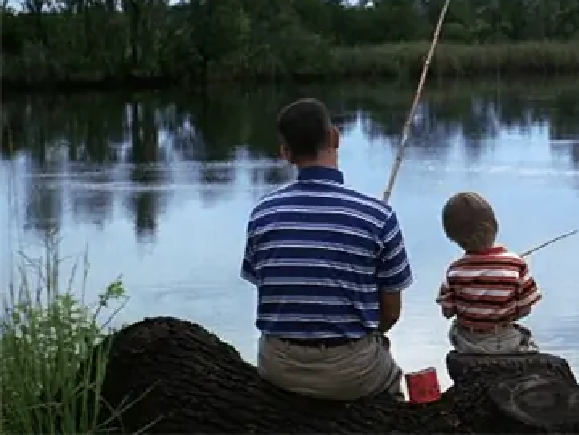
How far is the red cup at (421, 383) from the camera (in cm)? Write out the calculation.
Edge pixels: (419, 370), (426, 403)
Physical size ≈ 7.7 cm
Size in the image = √((426 − 419)² + (403 − 370)²) = 34 px
Focal length ≈ 1340 px
Distance = focal length × physical size / size in the image = 1340 × 7.7 / 34 = 303.5 cm
